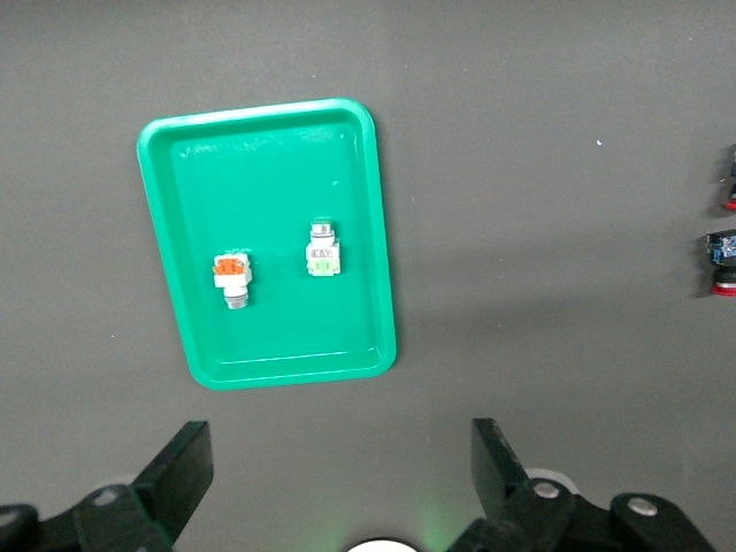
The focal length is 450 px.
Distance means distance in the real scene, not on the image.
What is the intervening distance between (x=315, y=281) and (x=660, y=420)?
20.08 inches

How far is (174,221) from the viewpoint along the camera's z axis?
0.520m

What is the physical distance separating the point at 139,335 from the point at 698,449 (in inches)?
30.80

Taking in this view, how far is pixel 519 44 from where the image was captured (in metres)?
0.479

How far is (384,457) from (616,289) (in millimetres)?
383

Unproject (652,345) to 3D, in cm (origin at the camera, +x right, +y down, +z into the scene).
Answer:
(36.8, 8.5, 57.8)

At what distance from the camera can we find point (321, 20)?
0.474m

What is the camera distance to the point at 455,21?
0.474 meters

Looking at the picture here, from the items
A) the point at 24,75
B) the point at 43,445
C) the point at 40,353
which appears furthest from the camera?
the point at 43,445

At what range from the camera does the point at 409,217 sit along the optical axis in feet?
1.749

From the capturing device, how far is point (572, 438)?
61.9 centimetres

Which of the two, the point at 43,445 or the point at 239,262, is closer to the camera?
the point at 239,262

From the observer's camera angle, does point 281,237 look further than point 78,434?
No

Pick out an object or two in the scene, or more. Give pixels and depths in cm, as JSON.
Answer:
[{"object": "green tray", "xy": [270, 151], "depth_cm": 51.2}]

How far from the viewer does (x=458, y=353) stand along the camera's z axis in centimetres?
58.3

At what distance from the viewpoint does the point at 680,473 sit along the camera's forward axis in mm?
635

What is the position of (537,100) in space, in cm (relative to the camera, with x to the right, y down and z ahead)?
(18.6, -20.2, 49.5)

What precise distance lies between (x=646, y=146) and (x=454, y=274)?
0.263 meters
